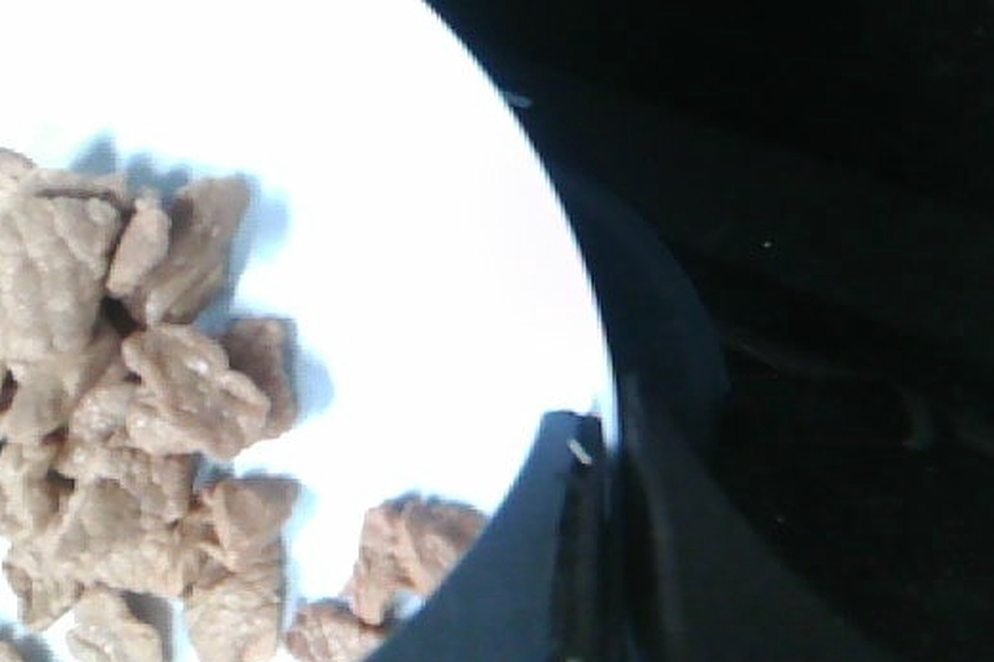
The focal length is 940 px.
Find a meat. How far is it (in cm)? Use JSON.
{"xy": [121, 653], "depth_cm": 14.7}
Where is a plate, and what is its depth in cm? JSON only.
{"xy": [187, 29], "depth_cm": 13.7}
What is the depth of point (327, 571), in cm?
14.7
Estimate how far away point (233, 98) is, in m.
0.14
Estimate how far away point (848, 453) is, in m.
0.17
